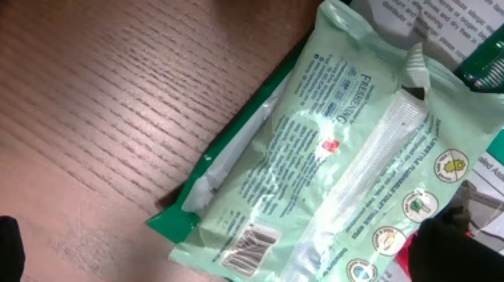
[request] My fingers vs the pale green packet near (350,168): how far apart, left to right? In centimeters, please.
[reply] 5.3 centimeters right
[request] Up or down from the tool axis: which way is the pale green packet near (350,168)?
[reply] down
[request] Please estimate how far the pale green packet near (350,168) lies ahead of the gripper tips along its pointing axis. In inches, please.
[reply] 2.6 inches
